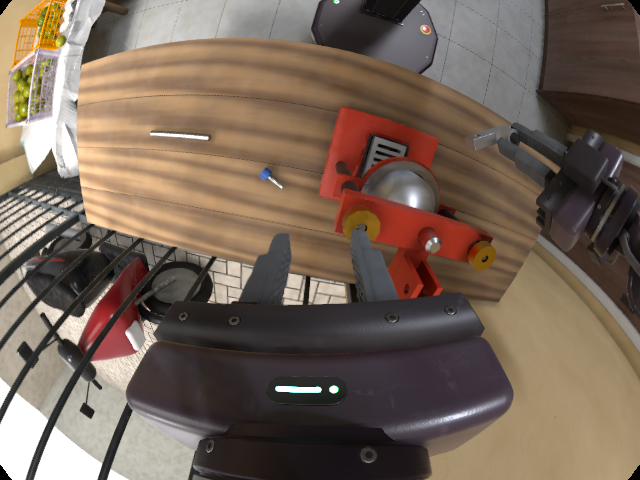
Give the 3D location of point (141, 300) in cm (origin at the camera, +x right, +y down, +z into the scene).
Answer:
(-98.9, 33.5, 101.3)

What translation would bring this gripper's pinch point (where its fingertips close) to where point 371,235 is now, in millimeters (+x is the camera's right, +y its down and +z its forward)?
(41, -6, 22)

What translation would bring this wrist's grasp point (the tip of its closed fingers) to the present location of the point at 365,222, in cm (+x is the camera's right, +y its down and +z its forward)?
(3.5, -1.6, 1.6)

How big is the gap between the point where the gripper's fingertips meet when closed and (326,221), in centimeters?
31.6

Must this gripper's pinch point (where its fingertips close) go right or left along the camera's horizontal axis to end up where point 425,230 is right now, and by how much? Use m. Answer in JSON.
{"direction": "right", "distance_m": 0.095}

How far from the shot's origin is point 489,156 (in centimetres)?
39.2

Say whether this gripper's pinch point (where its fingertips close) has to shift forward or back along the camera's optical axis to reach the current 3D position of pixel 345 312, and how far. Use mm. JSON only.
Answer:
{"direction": "back", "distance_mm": 92}

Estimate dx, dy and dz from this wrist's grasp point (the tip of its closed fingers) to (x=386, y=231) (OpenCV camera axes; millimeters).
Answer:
(59, -10, 41)

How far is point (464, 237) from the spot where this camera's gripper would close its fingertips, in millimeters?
150

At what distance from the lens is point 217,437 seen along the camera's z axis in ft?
0.111

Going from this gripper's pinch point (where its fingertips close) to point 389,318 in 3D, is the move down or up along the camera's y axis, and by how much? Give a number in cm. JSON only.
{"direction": "down", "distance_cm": 2.1}

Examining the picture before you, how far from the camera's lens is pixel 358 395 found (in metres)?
0.046

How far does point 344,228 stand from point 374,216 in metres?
0.025

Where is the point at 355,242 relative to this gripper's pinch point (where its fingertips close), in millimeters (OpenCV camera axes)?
(21, -1, -22)

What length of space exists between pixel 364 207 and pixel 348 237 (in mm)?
27

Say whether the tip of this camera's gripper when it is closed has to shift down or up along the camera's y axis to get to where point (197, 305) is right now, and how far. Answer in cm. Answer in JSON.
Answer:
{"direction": "down", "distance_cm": 2.1}

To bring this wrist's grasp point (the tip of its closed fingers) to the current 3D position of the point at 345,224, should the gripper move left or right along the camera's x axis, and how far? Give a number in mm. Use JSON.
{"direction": "right", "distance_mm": 19}

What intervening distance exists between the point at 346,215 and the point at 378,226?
2.7cm

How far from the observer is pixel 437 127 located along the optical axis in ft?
1.232

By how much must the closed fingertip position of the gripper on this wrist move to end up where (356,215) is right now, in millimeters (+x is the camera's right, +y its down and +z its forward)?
(27, -21, 14)
